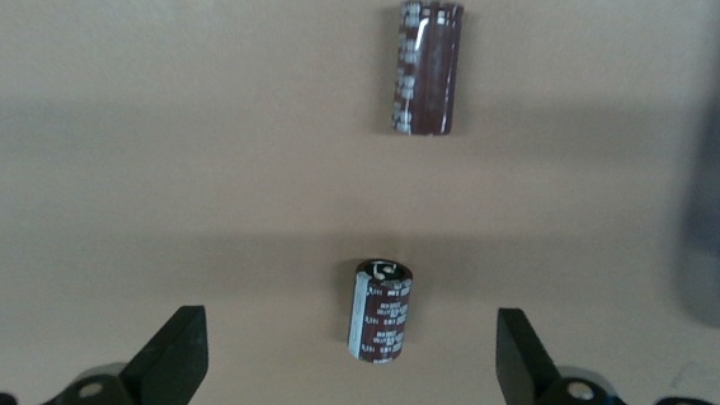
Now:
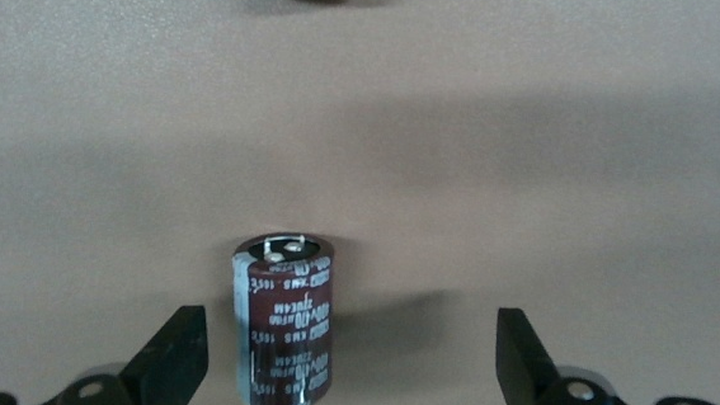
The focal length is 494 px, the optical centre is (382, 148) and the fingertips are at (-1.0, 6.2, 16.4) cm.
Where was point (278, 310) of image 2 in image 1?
[382, 306]
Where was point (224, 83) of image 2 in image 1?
[350, 167]
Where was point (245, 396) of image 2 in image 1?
[356, 351]
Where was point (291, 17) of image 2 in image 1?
[399, 137]
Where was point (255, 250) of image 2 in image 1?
[369, 270]
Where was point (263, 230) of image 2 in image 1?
[370, 255]
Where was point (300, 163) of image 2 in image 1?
[394, 219]
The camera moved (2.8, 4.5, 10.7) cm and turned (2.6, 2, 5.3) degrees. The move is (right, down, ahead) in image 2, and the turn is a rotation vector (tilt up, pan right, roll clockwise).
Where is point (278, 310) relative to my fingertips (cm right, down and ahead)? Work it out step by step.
Match in image 1: (382, 306)
Lens distortion: small
Without the rotation = (382, 306) rotated by (-2.6, -2, -5.3) degrees = (381, 331)
Parallax in x = 381 - 278 = 103 px
Pixels from centre = 381 - 382 = -1 px
Depth = (focal length * move right - pixels from centre * move ahead) / parallax = (494 * 2.8 - (-1) * 10.7) / 103 = (1383.2 - (-10.7)) / 103 = 1393.9 / 103 = 13.5 cm
Right of the camera = (x - centre x) * depth / focal length = (278 - 382) * 13.5 / 494 = -2.8 cm
Down from the camera = (y - centre y) * depth / focal length = (310 - 148) * 13.5 / 494 = 4.4 cm
Offset = (right, down, depth) - fingertips = (-2.8, 4.4, 13.5) - (-1.0, 6.2, 16.4) = (-1.8, -1.8, -2.9) cm
Would the fingertips close on that exact spot? no
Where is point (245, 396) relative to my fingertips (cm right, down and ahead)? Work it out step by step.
Match in image 1: (356, 351)
Lens distortion: small
Without the rotation = (356, 351) rotated by (-2.6, -2, -5.3) degrees = (358, 380)
Parallax in x = 358 - 245 = 113 px
Pixels from centre = 358 - 382 = -24 px
Depth = (focal length * move right - pixels from centre * move ahead) / parallax = (494 * 2.8 - (-24) * 10.7) / 113 = (1383.2 - (-256.8)) / 113 = 1640 / 113 = 14.5 cm
Right of the camera = (x - centre x) * depth / focal length = (245 - 382) * 14.5 / 494 = -4.0 cm
Down from the camera = (y - centre y) * depth / focal length = (396 - 148) * 14.5 / 494 = 7.3 cm
Offset = (right, down, depth) - fingertips = (-4.0, 7.3, 14.5) - (-1.0, 6.2, 16.4) = (-3.0, 1.1, -1.9) cm
Would the fingertips close on that exact spot? maybe
